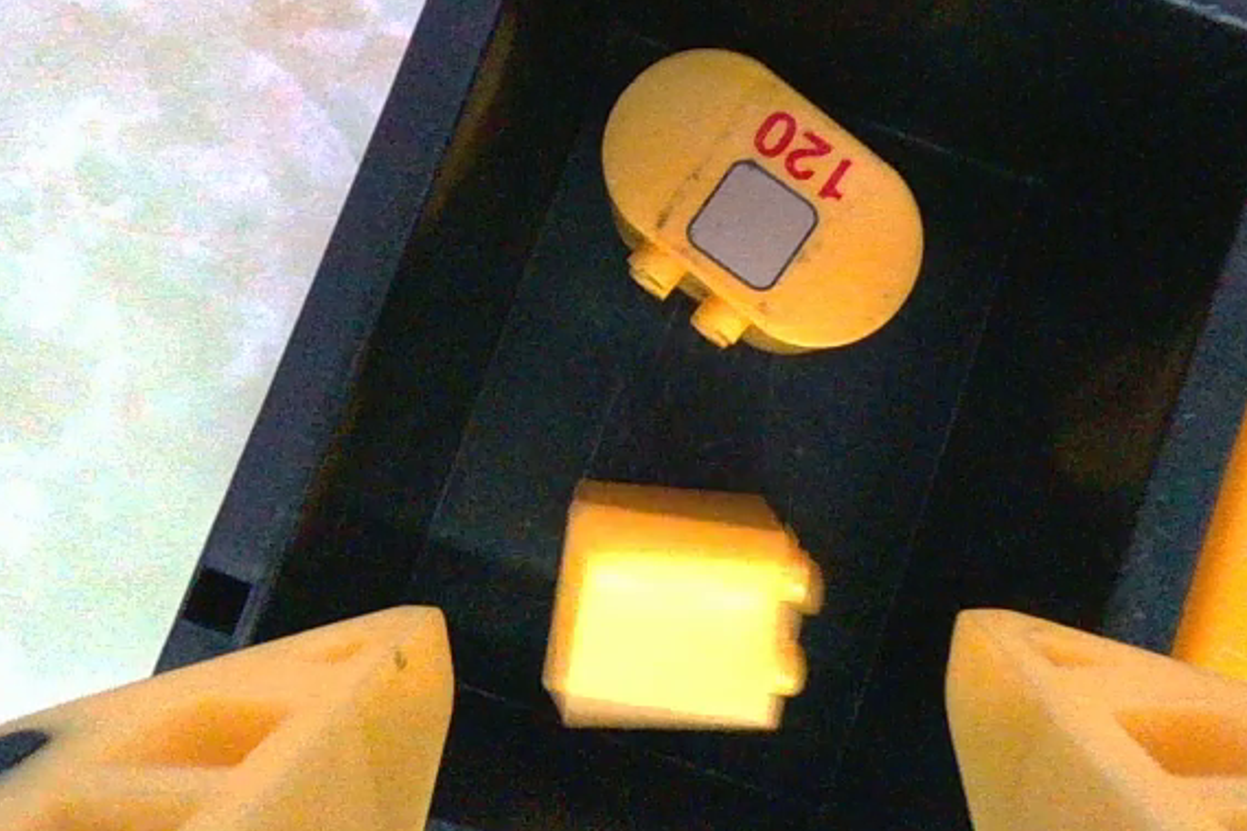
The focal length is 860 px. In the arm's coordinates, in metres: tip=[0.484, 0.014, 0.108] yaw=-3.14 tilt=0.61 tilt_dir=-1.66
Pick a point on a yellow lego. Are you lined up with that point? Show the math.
Yellow lego: at (678, 632)
Spot straight below the gripper: (679, 535)
Error right in the picture ≈ 0.000 m
Error up in the picture ≈ -0.015 m
Picture right, in the arm's axes = (cos(yaw), sin(yaw)) = (cos(-3.14), sin(-3.14)) = (-1.000, -0.002)
Picture up, in the arm's axes = (-sin(yaw), cos(yaw)) = (0.002, -1.000)
Move = error right × picture right + error up × picture up = 0.000 × (-1.000, -0.002) + (-0.015) × (0.002, -1.000) = (0.000, 0.015) m
Goal = tip + move = (0.484, 0.014) + (0.000, 0.015) = (0.484, 0.029) m
Distance to move = √(0.000² + 0.015²) = 0.015 m
Lined up (within 0.02 m)? 0.015 < 0.02, so yes
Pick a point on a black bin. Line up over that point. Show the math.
Black bin: at (351, 316)
Spot straight below the gripper: (679, 535)
Error right in the picture ≈ -0.043 m
Error up in the picture ≈ 0.032 m
Picture right, in the arm's axes = (cos(yaw), sin(yaw)) = (cos(-3.14), sin(-3.14)) = (-1.000, -0.002)
Picture up, in the arm's axes = (-sin(yaw), cos(yaw)) = (0.002, -1.000)
Move = error right × picture right + error up × picture up = -0.043 × (-1.000, -0.002) + 0.032 × (0.002, -1.000) = (0.043, -0.032) m
Goal = tip + move = (0.484, 0.014) + (0.043, -0.032) = (0.527, -0.018) m
Distance to move = √(0.043² + (-0.032)²) = 0.054 m
Lined up already (within 0.02 m)? 0.054 ≥ 0.02, so no
